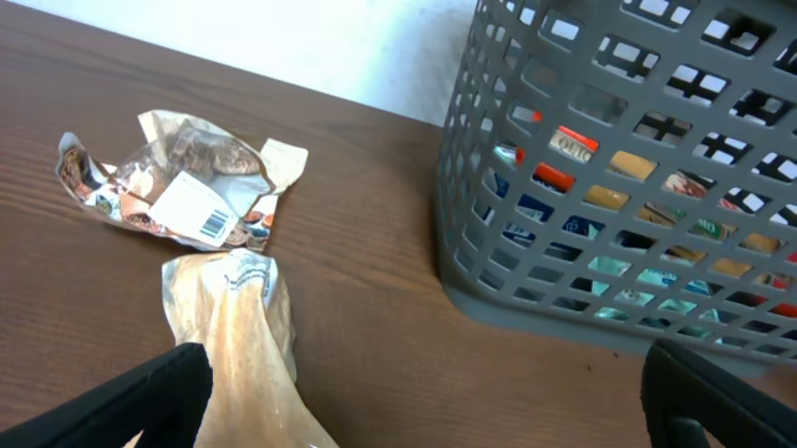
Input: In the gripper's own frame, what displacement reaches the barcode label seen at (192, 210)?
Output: In the end effector's own frame, reaching the barcode label seen at (192, 210) takes a move of 14.1 cm left, 3.9 cm down and 17.7 cm forward.
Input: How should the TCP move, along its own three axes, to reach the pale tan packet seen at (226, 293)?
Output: It's 9.3 cm left, 5.5 cm down and 10.6 cm forward.
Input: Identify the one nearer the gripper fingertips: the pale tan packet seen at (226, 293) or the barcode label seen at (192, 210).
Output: The nearer one: the pale tan packet.
